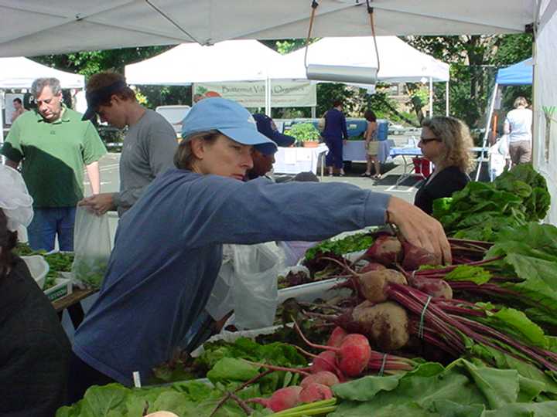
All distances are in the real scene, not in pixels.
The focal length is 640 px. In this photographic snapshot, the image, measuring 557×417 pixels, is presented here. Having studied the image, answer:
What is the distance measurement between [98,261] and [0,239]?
1.95m

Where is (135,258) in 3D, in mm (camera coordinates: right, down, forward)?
(-435, 152, 1939)

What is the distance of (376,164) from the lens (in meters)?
16.8

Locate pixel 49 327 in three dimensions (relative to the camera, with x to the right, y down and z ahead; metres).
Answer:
(-0.68, 0.35, 1.89)

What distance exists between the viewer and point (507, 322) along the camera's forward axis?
1615mm

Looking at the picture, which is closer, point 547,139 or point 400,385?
point 400,385

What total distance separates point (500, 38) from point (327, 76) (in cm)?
2300

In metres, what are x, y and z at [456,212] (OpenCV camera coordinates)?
(0.88, 0.02, 3.16)

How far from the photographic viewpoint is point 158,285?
1.97 m

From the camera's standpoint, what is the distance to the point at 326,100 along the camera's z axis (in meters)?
26.9

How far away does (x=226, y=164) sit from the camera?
2.01 meters

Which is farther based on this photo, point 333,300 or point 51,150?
point 51,150

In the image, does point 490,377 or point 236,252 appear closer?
point 490,377

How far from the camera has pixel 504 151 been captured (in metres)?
12.5

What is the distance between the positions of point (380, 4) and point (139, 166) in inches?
87.2

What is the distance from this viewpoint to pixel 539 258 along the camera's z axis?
2045mm

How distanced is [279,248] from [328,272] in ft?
2.72

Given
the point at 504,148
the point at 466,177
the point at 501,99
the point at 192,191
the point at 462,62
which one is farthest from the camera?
the point at 462,62

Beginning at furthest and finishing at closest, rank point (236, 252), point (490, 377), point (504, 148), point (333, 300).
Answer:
point (504, 148) > point (236, 252) > point (333, 300) > point (490, 377)

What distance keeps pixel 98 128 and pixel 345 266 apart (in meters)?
27.9

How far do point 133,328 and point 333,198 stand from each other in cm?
89

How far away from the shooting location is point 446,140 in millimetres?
4582

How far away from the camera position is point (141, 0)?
486 cm
